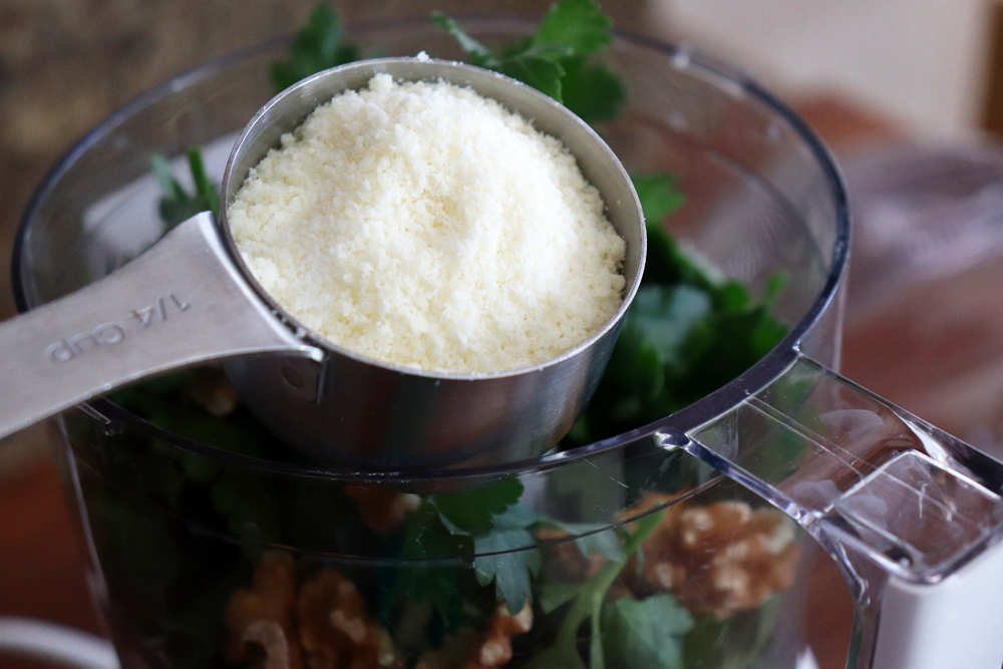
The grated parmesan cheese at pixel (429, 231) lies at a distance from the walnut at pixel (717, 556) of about 6.2 cm.
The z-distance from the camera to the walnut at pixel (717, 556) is 21.0 cm.
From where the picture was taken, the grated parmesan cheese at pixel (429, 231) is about 20.3 cm away.
